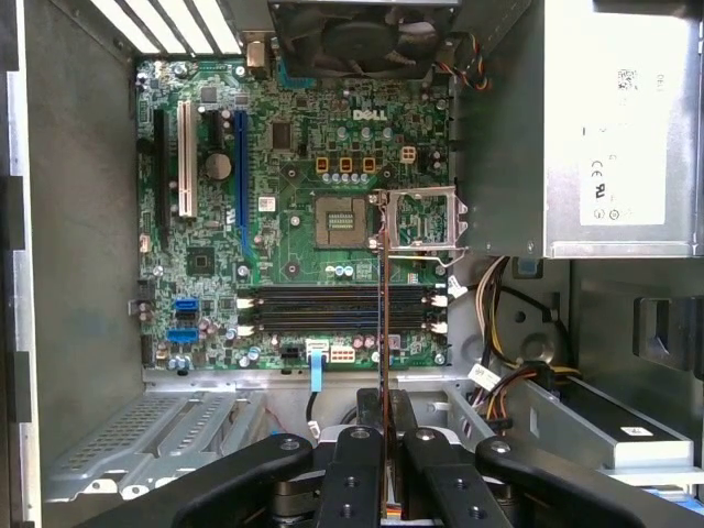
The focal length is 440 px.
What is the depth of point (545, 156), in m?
0.21
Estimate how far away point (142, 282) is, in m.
0.33
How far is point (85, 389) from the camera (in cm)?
27.3
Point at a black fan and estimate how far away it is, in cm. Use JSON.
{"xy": [338, 39], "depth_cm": 23.8}
